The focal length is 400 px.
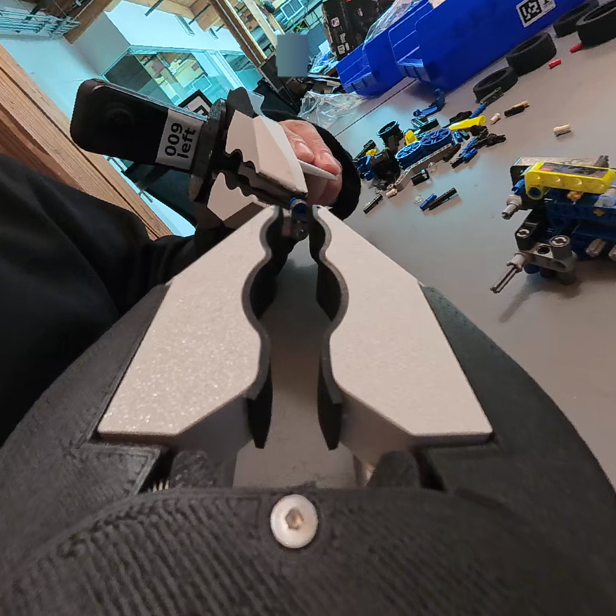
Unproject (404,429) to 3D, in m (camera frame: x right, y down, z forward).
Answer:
(0.015, 0.018, 0.069)

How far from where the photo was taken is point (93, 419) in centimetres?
6.8

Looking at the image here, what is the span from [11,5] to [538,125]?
5419mm

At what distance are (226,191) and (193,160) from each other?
80 millimetres

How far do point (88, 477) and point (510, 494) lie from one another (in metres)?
0.06

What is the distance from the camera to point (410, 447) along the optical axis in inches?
2.67

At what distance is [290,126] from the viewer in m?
0.25

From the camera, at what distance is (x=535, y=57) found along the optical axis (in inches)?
14.97

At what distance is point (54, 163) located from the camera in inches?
30.25

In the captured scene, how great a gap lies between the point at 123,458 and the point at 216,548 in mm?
21

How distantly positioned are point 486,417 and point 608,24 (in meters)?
0.44

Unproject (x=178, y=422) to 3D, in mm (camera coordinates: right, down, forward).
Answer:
(-21, 18, 68)

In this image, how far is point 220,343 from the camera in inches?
3.17

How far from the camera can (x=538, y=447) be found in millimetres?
67

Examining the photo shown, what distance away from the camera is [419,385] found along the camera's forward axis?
75 mm

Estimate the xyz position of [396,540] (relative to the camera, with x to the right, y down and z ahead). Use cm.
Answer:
(1.0, 2.7, 5.4)

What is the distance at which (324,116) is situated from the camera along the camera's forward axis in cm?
87.7

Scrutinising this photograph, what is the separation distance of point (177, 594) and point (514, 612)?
3.6 cm
